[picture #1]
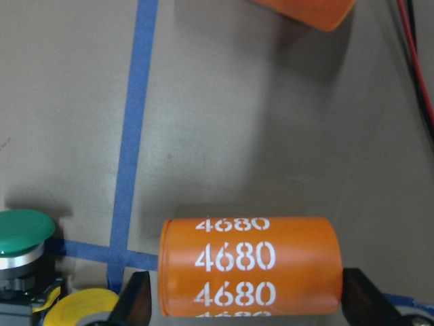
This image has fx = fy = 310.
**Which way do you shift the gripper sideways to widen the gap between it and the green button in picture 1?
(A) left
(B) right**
B

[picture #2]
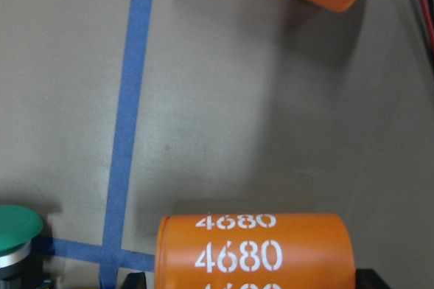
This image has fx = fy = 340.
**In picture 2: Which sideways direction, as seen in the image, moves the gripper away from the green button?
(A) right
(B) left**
A

